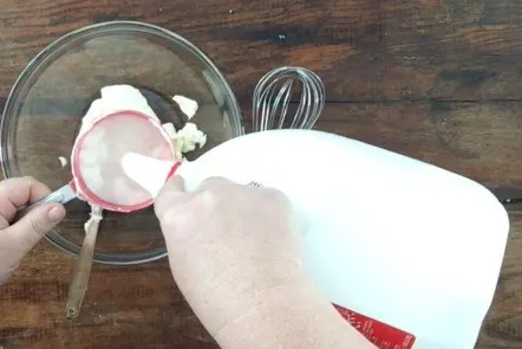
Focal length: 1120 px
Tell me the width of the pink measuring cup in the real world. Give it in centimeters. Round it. 10 cm
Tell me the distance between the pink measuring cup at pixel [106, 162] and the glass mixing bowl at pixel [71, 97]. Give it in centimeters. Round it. 12 cm
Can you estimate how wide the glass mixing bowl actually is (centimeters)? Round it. 24 cm
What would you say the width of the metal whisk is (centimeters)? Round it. 8 cm
